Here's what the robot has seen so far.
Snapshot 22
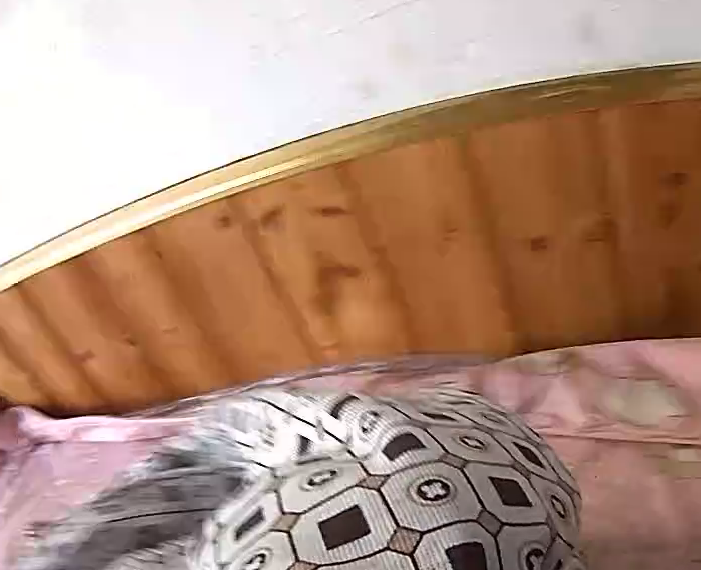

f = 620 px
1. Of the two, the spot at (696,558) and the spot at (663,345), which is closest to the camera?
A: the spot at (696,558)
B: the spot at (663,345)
A
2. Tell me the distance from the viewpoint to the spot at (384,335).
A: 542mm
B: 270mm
A
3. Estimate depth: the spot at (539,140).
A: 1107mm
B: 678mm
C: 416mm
C
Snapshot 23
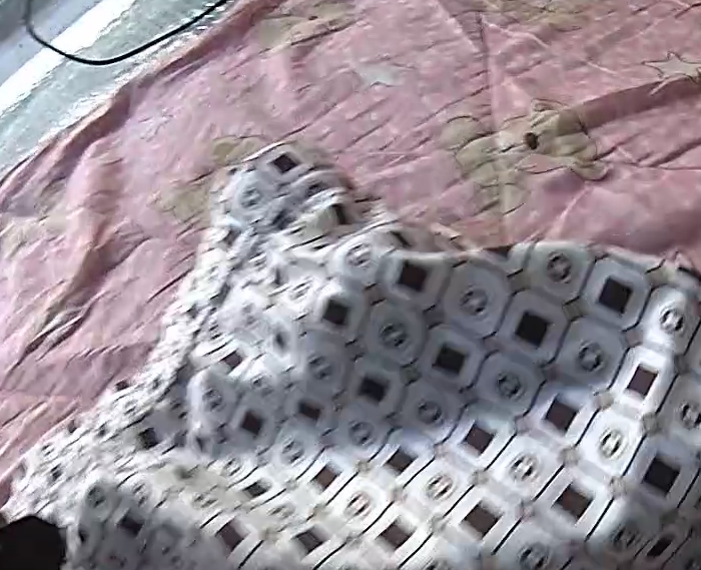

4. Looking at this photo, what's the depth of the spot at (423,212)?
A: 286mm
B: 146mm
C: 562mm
A
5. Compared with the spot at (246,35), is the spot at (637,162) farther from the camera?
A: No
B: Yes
A
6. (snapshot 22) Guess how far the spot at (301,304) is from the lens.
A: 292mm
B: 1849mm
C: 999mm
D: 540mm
D
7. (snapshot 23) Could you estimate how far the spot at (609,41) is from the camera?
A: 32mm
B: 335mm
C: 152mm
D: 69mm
B
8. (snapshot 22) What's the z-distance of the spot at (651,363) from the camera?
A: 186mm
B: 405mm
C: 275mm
B
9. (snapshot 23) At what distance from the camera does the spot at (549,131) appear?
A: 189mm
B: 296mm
B
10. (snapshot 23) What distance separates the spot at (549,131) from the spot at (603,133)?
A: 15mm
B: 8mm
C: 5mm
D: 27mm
D
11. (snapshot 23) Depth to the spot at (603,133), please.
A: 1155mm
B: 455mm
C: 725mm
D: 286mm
D
